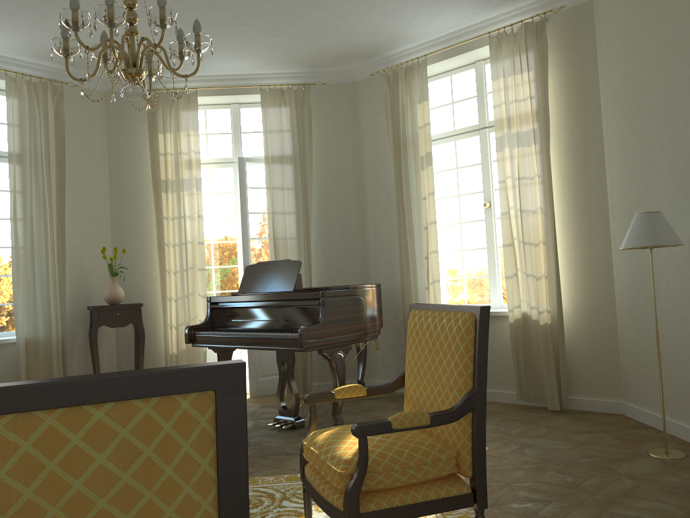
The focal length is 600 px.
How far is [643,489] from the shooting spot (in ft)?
10.6

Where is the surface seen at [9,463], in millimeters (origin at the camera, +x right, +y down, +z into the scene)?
(-498, 303, 885)

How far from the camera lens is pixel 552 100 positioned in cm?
531

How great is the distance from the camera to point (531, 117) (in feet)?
17.3

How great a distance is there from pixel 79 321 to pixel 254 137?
2823mm

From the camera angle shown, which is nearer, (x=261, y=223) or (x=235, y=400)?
(x=235, y=400)

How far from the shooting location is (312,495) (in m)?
2.45

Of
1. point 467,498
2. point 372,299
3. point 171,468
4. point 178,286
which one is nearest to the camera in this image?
point 171,468

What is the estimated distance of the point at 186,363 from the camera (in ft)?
21.2

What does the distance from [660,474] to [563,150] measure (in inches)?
112

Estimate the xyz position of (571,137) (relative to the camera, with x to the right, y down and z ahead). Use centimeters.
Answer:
(197, -106, 520)

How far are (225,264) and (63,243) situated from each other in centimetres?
175

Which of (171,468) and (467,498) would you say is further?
(467,498)

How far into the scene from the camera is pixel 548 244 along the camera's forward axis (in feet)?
17.0

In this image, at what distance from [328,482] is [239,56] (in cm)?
493

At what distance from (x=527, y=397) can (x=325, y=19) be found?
3.87 meters

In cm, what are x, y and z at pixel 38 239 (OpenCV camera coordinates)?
(-302, -20, 588)

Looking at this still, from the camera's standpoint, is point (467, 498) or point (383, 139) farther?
point (383, 139)

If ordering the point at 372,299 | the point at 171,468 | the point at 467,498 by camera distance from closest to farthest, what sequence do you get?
the point at 171,468
the point at 467,498
the point at 372,299

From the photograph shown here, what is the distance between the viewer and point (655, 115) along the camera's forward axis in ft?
14.0

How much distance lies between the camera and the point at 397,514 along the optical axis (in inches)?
86.0

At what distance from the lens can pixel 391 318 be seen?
6.52m

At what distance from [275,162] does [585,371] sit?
12.4ft
